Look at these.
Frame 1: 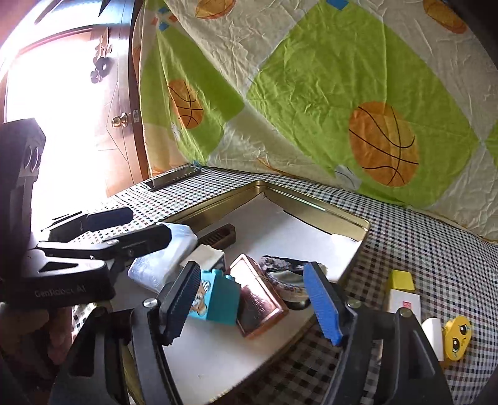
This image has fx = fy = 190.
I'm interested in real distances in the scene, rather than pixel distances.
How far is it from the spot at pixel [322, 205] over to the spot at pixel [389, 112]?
22.6 centimeters
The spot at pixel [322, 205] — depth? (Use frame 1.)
25.2 centimeters
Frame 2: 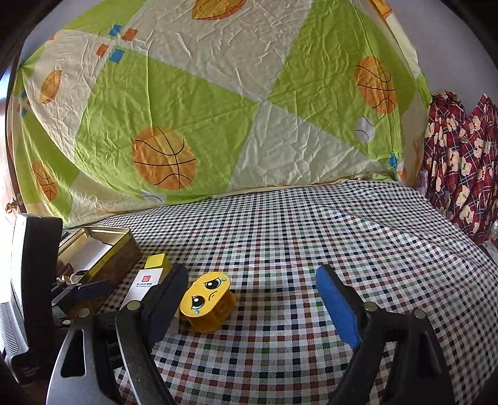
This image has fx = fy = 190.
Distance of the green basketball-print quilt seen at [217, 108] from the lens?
34.6 centimeters
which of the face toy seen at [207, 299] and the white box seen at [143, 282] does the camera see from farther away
The white box
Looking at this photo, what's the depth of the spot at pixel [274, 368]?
11.9 centimeters
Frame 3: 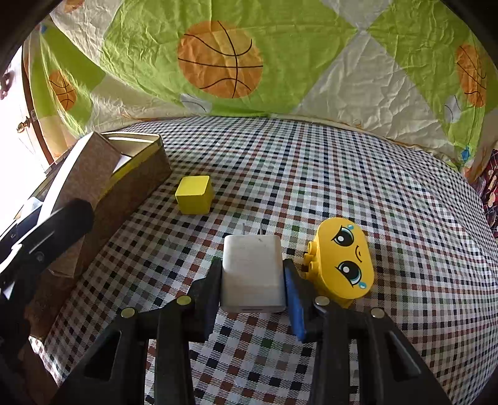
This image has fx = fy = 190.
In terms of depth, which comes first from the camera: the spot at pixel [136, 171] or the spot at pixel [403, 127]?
The spot at pixel [136, 171]
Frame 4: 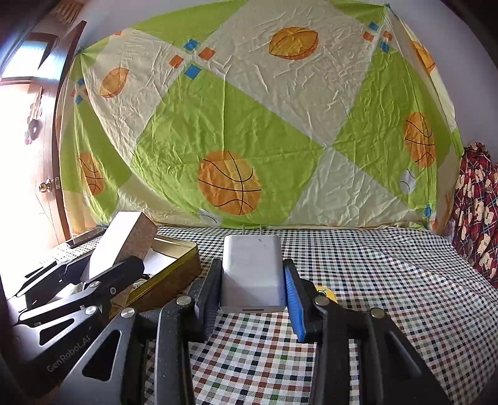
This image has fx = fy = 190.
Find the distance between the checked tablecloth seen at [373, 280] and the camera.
25.2 centimeters
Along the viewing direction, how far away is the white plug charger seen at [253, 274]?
10.3 centimeters
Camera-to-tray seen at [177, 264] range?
25.8 centimeters
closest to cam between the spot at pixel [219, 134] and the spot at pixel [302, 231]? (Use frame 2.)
The spot at pixel [302, 231]
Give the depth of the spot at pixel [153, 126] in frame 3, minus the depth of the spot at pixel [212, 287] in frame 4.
26.3 centimeters
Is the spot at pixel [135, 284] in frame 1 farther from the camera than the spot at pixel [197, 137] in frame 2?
No
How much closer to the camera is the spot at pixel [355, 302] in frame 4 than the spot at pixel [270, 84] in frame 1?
11.4 centimeters
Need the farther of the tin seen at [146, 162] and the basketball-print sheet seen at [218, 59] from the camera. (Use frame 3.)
The basketball-print sheet
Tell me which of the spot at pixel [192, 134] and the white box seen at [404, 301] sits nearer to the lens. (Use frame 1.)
The white box seen at [404, 301]
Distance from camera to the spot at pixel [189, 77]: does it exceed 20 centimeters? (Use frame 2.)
Yes
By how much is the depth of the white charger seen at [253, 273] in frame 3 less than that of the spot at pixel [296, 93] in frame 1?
21.2 centimeters
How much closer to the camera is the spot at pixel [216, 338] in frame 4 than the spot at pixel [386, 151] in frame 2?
20.1 centimeters
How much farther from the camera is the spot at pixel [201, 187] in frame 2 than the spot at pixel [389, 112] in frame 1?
18.7 centimeters
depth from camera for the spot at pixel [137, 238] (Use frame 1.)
10.8 centimeters
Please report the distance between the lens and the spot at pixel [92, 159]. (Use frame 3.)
7.0 centimeters
